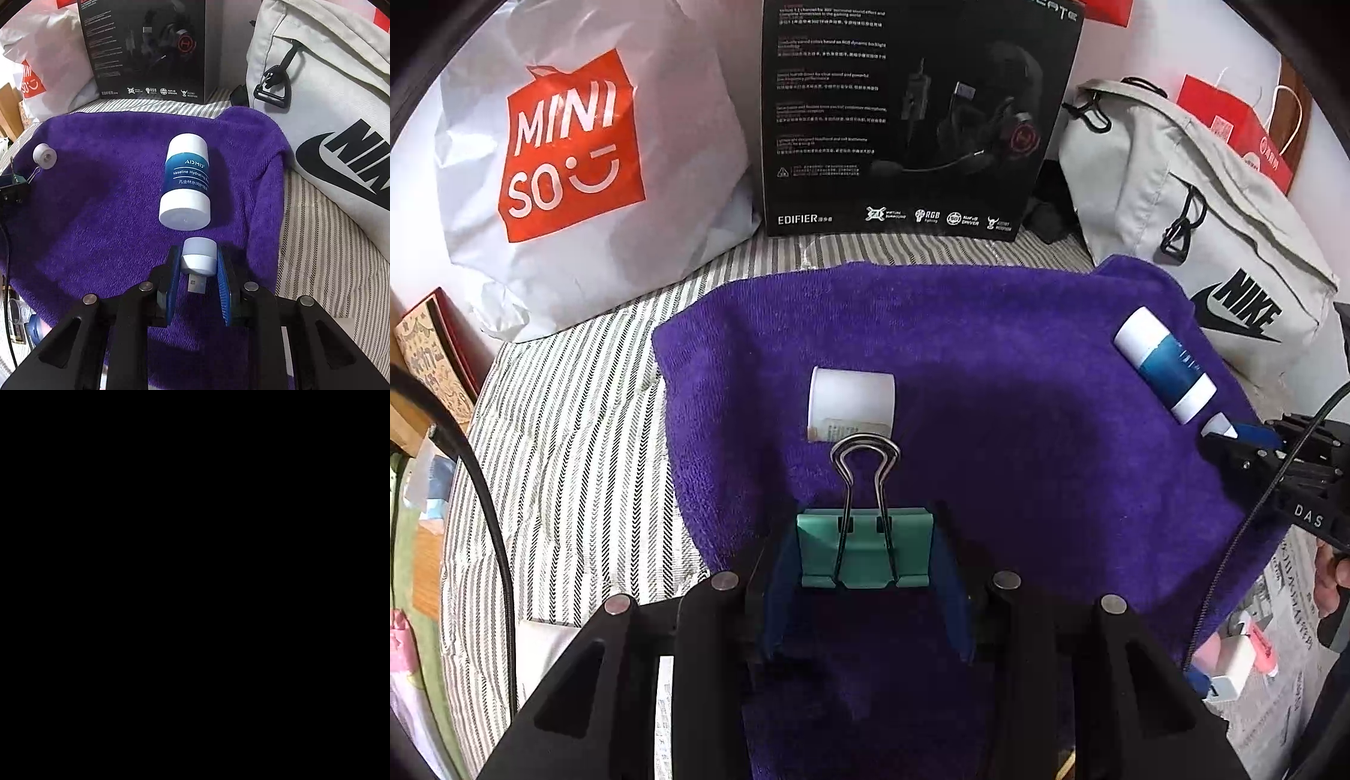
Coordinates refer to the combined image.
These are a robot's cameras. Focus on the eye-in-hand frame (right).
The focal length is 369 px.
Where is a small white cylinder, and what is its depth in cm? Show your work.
Position in the image: (851, 405)
Edge pixels: (808, 403), (893, 410)
Apparent size = √((893 - 808)² + (410 - 403)²) = 85 px
Real size ≈ 3.1 cm
Depth = focal length · real size / apparent size = 369 · 3.1 / 85 = 13.5 cm
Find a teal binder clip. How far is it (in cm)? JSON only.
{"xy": [866, 548], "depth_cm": 10.6}
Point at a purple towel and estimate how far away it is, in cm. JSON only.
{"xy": [989, 390], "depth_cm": 17.4}
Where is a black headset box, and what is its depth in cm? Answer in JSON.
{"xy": [911, 115], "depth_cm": 17.7}
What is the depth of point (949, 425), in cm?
16.1
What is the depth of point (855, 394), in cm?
13.3
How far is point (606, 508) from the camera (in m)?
0.131
